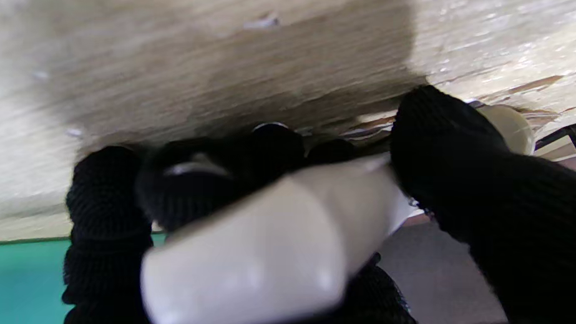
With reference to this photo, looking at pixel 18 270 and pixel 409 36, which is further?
pixel 18 270

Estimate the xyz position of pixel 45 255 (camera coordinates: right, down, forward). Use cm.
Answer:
(-10.6, 4.1, 14.3)

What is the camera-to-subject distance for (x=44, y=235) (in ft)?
0.446

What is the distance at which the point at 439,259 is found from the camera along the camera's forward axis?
0.452m

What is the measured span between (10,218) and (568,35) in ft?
0.524

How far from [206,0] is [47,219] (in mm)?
112

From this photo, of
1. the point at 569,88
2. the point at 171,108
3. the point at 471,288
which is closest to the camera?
the point at 171,108

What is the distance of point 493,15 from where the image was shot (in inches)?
2.44

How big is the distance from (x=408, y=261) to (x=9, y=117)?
1.540ft

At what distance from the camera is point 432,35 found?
63 millimetres

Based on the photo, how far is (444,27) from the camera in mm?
61

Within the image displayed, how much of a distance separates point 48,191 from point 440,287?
0.462 meters

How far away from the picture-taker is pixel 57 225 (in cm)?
12.5

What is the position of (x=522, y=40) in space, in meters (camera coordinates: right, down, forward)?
(0.050, -0.026, 0.075)

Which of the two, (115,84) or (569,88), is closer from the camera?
(115,84)

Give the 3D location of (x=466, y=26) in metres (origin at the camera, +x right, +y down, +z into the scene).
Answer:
(0.032, -0.025, 0.063)

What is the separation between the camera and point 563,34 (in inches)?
3.06

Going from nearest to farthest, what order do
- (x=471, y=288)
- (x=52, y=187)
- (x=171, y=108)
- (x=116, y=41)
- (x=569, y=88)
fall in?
(x=116, y=41) < (x=171, y=108) < (x=52, y=187) < (x=569, y=88) < (x=471, y=288)

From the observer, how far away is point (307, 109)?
0.266 feet

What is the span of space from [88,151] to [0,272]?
0.336 ft

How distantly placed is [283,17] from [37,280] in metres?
0.155

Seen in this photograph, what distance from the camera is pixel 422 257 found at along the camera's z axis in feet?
1.492

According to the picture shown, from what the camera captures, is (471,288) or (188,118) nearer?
(188,118)
